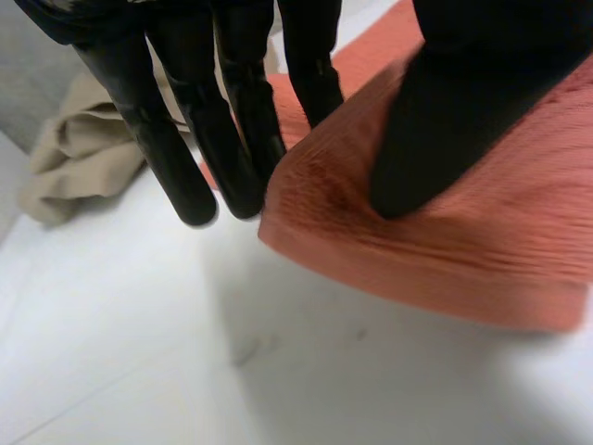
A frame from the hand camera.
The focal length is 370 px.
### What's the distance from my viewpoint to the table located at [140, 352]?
Its depth is about 19.6 centimeters.

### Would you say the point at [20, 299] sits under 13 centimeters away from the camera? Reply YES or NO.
NO

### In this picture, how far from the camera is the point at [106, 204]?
About 36.2 centimeters from the camera.

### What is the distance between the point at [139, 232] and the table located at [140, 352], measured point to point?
Best guess: 12.3 centimeters.

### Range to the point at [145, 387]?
Estimated at 17.8 centimeters.

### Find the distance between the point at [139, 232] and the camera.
The depth is 29.3 centimeters.

